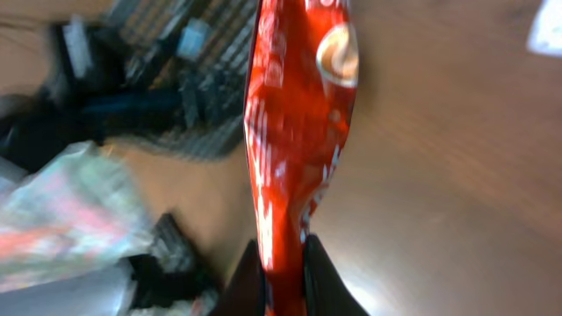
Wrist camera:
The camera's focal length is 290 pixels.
1. Give me the depth of point (30, 249).
89 centimetres
2. How far is point (481, 34) from where the picture was taken?
42 centimetres
3. Point (466, 55) is how far from the camera?
42 centimetres
